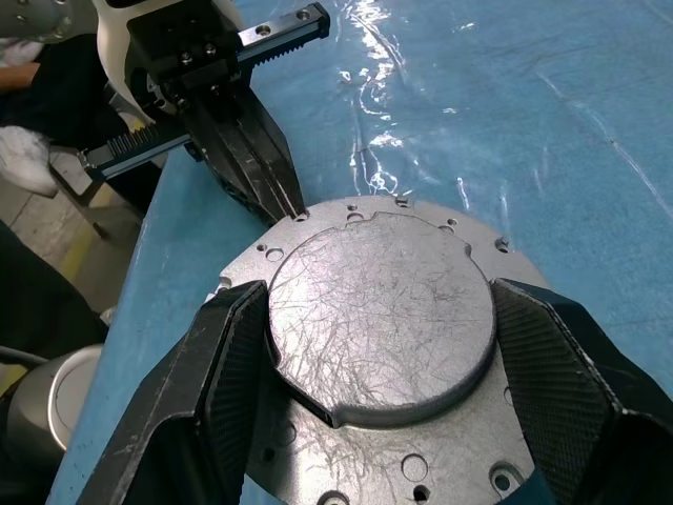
Comparing the lid near <380, 303> and the spot at <124, 420>, the smaller distance from the camera belongs to the spot at <124, 420>.
The distance from the camera to the spot at <292, 395> is 9.0 cm.
The estimated depth of the spot at <411, 266> from the camera is 10.4 cm.
Of the spot at <420, 158> and the spot at <488, 447>, the one farther from the camera is the spot at <420, 158>.
